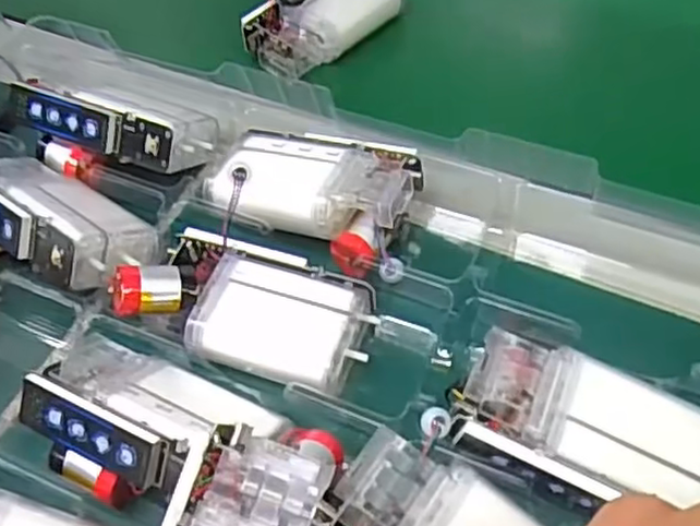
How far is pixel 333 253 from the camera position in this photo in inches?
11.19

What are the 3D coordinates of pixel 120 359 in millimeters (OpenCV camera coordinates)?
(-76, 32, 248)

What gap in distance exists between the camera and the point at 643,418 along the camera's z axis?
227 millimetres

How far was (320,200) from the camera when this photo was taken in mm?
275

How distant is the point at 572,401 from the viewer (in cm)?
22.5

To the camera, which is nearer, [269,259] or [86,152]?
[269,259]

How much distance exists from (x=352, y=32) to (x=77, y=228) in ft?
0.592

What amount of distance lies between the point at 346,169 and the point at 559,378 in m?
0.112

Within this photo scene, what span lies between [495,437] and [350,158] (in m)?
0.123

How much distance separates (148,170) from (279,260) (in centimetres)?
7.2

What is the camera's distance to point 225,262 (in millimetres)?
269

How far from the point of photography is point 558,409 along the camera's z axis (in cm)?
22.2

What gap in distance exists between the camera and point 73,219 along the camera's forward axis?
0.856 ft

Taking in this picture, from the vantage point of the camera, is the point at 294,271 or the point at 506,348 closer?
the point at 506,348

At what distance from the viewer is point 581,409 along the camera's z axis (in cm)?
22.4

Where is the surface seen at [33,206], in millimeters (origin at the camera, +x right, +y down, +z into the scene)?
(-112, -20, 264)

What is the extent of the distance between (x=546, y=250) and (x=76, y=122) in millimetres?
195

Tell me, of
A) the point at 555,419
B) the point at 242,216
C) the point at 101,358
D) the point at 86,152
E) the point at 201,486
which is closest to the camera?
the point at 201,486

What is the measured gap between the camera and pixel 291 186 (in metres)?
0.285

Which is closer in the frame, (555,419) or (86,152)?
(555,419)

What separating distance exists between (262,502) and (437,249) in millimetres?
169

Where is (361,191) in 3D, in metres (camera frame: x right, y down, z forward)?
(0.004, -0.027, 0.280)

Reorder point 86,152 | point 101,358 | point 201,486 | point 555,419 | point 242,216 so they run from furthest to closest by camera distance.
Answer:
point 86,152, point 242,216, point 101,358, point 555,419, point 201,486
